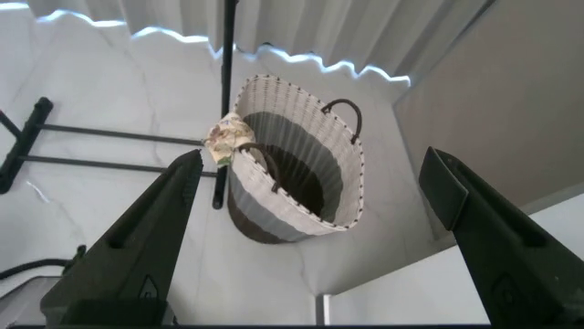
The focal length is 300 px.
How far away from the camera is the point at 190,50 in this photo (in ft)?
4.73

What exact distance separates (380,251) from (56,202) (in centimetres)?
120.4

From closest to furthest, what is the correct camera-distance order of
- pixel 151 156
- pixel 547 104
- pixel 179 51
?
1. pixel 547 104
2. pixel 151 156
3. pixel 179 51

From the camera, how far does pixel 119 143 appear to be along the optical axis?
1.16 metres

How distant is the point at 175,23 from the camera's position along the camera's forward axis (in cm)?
139.7

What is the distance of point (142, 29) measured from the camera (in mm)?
1422

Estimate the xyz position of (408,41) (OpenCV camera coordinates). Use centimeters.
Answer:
(59.2, -61.2, 146.5)

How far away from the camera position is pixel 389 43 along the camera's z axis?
1505mm

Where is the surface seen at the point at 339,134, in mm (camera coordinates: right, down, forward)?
(154, -91, 908)

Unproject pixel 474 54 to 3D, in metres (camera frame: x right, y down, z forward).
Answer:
(0.764, -0.453, 1.205)

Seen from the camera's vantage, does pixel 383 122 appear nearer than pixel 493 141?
No

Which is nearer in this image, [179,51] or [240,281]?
[240,281]

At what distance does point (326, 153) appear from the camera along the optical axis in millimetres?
1003

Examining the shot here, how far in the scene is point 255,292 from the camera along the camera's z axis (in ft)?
3.32

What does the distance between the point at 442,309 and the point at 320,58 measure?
1388 mm

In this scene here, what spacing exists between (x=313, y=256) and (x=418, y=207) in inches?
22.15

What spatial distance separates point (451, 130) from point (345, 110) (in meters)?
0.50

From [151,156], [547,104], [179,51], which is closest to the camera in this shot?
[547,104]

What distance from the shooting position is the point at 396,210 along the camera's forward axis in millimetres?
1304

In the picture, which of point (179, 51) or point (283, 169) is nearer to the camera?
point (283, 169)

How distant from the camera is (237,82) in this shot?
144.2cm

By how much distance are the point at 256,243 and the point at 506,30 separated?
1.23 metres

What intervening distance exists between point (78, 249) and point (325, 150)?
0.87 m
